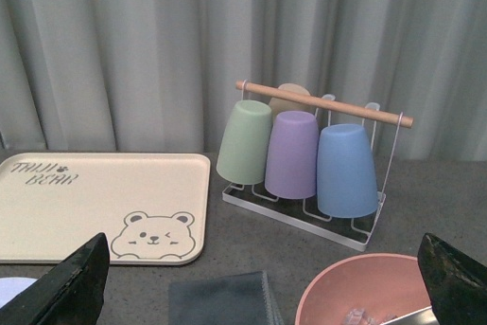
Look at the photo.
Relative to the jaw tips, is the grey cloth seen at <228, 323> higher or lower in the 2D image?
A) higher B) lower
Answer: B)
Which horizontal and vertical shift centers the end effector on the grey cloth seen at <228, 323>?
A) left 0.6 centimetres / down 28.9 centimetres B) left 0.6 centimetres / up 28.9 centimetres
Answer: A)
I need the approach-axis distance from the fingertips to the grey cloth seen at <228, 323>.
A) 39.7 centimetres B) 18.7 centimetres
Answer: B)
